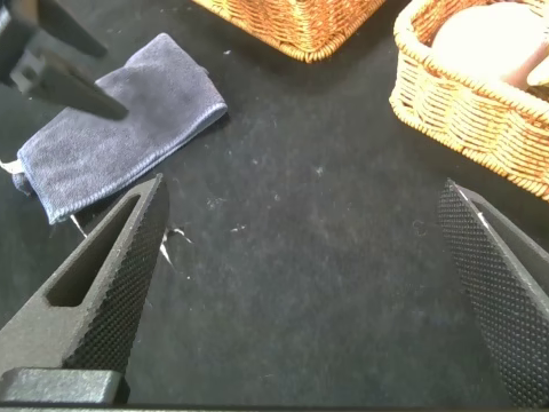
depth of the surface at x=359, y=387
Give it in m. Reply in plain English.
The estimated depth of the surface at x=359, y=387 from the camera is 0.210 m.
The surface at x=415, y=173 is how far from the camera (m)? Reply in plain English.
In camera coordinates, the surface at x=415, y=173 has a depth of 0.255 m.
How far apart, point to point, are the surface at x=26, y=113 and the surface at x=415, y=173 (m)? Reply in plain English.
Going straight from the surface at x=26, y=113 to the surface at x=415, y=173 covers 0.380 m.
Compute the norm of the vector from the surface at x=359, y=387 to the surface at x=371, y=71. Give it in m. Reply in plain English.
Measured point to point, the surface at x=359, y=387 and the surface at x=371, y=71 are 0.232 m apart.
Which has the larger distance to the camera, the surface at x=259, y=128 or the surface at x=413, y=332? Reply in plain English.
Depth comparison of the surface at x=259, y=128 and the surface at x=413, y=332: the farther is the surface at x=259, y=128.
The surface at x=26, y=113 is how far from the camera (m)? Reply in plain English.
The camera sees the surface at x=26, y=113 at a depth of 0.380 m.
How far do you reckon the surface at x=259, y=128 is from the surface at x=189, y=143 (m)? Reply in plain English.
The Euclidean distance from the surface at x=259, y=128 to the surface at x=189, y=143 measures 0.061 m.
